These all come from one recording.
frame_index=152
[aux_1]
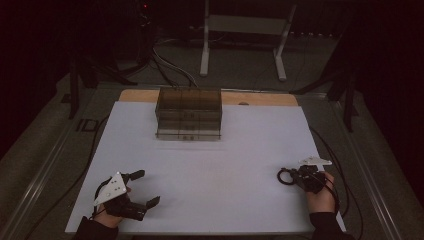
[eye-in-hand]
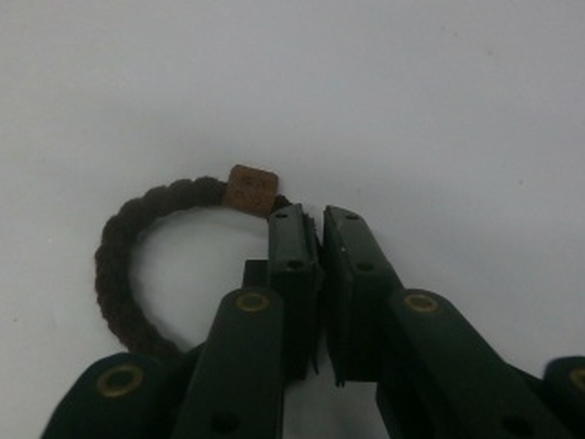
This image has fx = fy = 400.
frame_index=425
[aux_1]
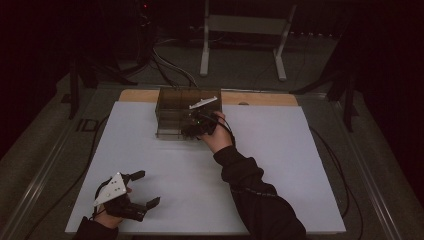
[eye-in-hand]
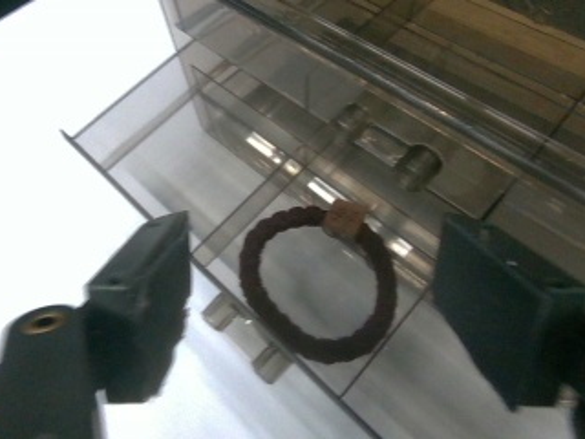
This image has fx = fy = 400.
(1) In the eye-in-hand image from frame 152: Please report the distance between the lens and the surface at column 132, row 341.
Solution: The camera sees the surface at column 132, row 341 at a depth of 3.6 inches.
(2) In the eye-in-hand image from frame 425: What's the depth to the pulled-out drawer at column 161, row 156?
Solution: The photo places the pulled-out drawer at column 161, row 156 at a depth of 9.1 inches.
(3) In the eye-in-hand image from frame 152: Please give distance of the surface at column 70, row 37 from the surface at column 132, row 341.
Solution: Measured point to point, the surface at column 70, row 37 and the surface at column 132, row 341 are 4.5 inches apart.
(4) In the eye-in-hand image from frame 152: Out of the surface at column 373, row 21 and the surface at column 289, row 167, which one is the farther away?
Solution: Of the pair the surface at column 373, row 21 and the surface at column 289, row 167, the one farther out is the surface at column 373, row 21.
